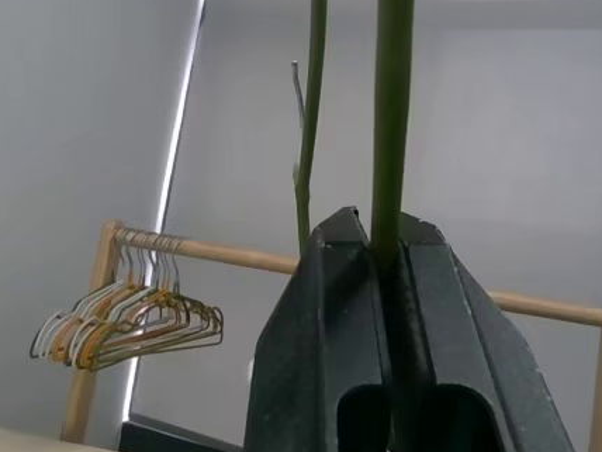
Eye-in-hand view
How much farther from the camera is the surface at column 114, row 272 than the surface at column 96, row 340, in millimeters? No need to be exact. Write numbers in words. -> one hundred thirty millimetres
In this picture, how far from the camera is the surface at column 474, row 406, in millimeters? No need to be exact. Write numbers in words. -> sixty-one millimetres
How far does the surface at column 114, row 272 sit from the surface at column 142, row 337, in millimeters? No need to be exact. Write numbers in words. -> one hundred twenty-three millimetres
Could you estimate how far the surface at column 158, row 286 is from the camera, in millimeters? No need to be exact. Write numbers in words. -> eight hundred eighty millimetres
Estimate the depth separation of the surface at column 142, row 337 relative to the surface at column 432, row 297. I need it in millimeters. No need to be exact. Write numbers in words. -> seven hundred fifty-one millimetres
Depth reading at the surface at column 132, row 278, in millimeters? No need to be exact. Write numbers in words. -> eight hundred seventy-nine millimetres
